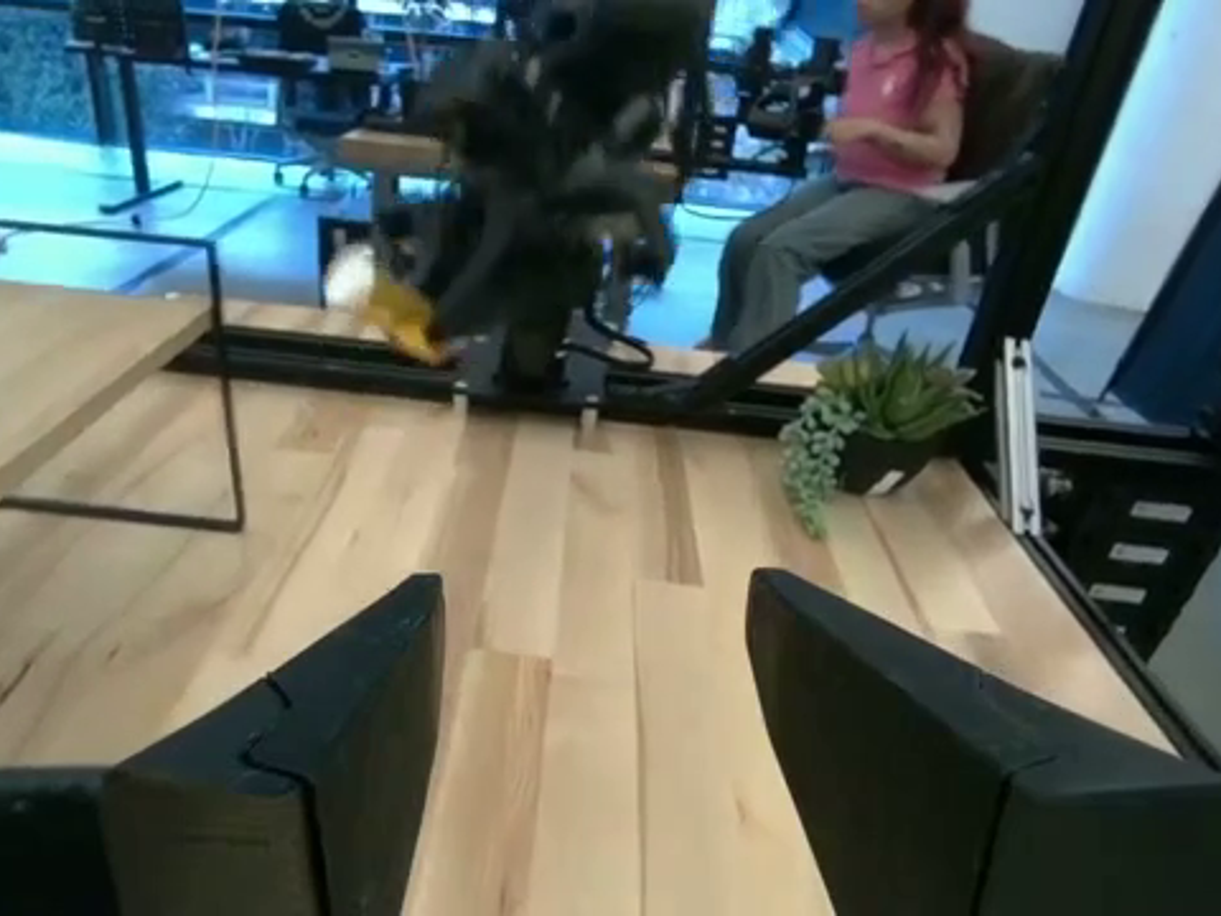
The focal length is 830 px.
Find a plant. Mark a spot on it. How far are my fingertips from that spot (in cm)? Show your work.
Where the fingertips would meet: pixel (596, 610), depth ≈ 11.0 cm
Plant: pixel (894, 393), depth ≈ 57.3 cm
Ahead = object depth − fingertip depth = 57.3 − 11.0 = 46.3 cm
Right of the fingertips ≈ 25.1 cm
Down from the fingertips ≈ -7.0 cm
Straight-line distance = √(ahead² + right² + down²) = √(46.3² + 25.1² + (-7.0)²) = 53.1 cm
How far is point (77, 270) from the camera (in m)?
3.162
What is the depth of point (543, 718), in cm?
40.6
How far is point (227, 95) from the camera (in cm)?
370.8
